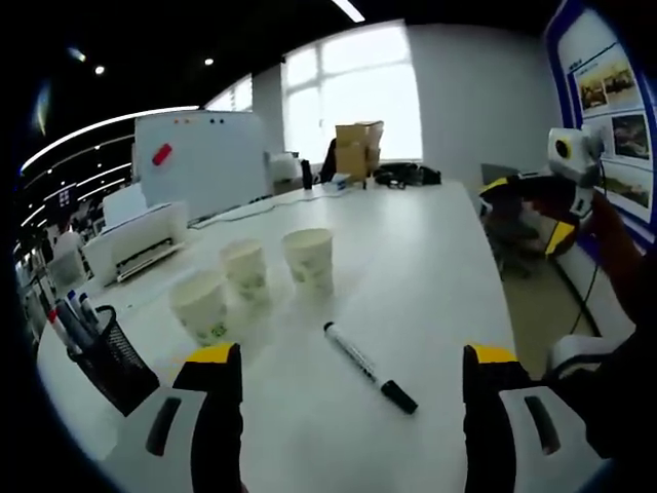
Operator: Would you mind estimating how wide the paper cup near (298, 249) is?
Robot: 5.6 centimeters
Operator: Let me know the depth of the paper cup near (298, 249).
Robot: 25.7 centimeters
